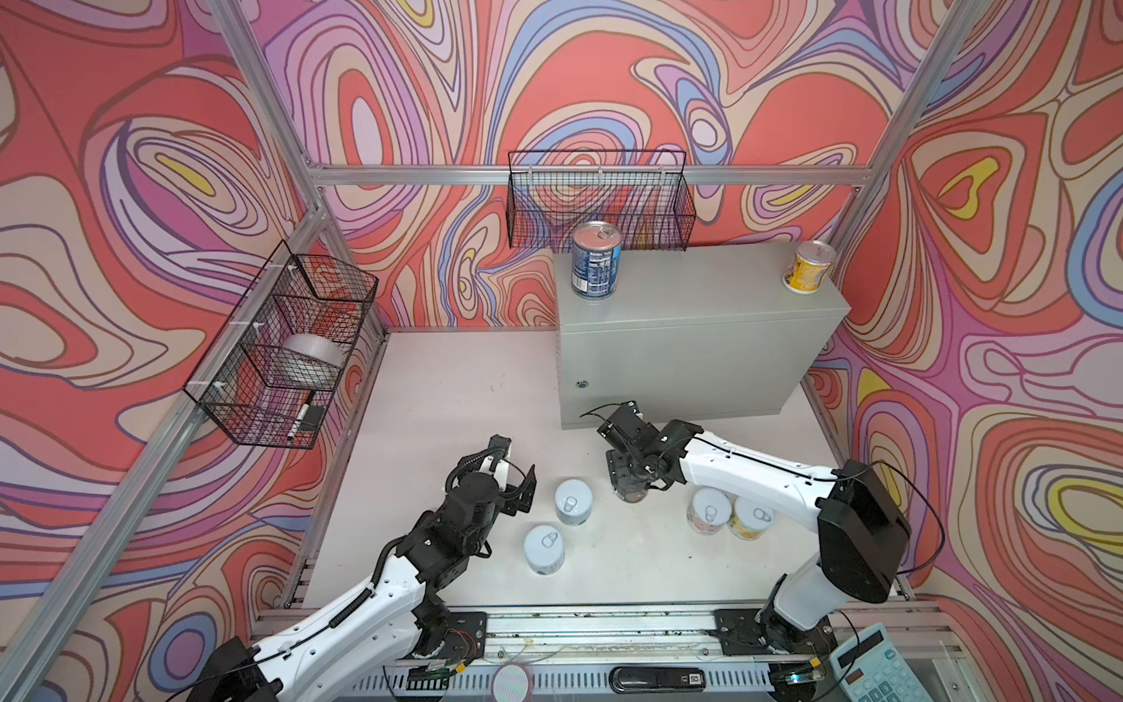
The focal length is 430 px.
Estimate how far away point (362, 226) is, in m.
1.028
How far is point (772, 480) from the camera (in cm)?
50.3
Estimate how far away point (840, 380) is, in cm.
106.5
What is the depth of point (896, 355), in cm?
87.1
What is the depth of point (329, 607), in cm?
48.9
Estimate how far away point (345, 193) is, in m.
0.966
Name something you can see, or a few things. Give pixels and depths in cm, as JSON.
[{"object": "green circuit board", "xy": [420, 679], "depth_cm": 72.1}]
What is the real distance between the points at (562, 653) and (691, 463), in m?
0.431
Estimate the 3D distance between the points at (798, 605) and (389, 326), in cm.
116.9
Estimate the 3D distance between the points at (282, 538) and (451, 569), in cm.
47.2
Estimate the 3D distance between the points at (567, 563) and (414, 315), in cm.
80.0
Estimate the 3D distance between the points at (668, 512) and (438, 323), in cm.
82.0
